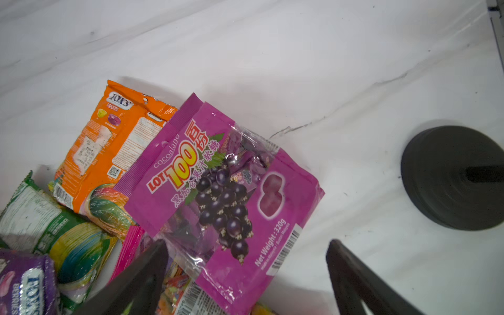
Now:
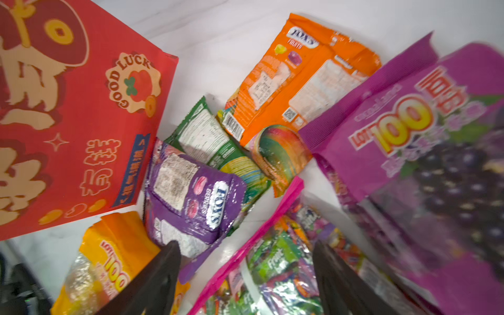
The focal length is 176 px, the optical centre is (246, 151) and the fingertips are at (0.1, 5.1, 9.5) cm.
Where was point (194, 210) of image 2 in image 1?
out of view
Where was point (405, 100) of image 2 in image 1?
[182, 145]
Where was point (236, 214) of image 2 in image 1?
[55, 295]
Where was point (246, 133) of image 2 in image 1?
[75, 200]
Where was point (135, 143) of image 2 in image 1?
out of view
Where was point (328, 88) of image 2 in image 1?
[144, 141]
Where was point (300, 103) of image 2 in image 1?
[123, 158]
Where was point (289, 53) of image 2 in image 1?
[109, 116]
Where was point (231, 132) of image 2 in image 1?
[64, 202]
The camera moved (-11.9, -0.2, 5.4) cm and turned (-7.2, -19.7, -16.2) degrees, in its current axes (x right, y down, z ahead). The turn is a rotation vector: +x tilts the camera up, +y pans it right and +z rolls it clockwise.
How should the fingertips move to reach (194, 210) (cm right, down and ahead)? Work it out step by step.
Same point in image 1: out of view, so can't triangulate
Depth ~ 17.9 cm
Right of the camera ~ -5.2 cm
Down from the camera ~ 5.6 cm
From the fingertips = (right, down, depth) - fingertips = (-5.2, 5.6, 17.9) - (0.1, 5.1, 9.5) = (-5.3, 0.5, 8.4) cm
Would closing now pinch that exact spot? no
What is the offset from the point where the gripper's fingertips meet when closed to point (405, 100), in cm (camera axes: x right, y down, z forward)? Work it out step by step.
Same point in image 1: (182, 145)
Lens distortion: small
With the camera's turn undone = (182, 145) rotated by (7.2, 19.7, 16.2) degrees = (251, 115)
Parallax in x = 251 - 405 = -154 px
Pixels from centre = 251 - 246 = 5 px
Depth = (focal length * move right - pixels from centre * move ahead) / parallax = (176 * (-11.9) - 5 * 5.4) / (-154) = (-2094.4 - 27) / (-154) = -2121.4 / (-154) = 13.8 cm
Right of the camera ~ 12.6 cm
Down from the camera ~ -3.7 cm
From the fingertips = (right, down, depth) - fingertips = (12.6, -3.7, 13.8) - (0.1, 5.1, 9.5) = (12.5, -8.8, 4.3) cm
Would closing now pinch that exact spot? no
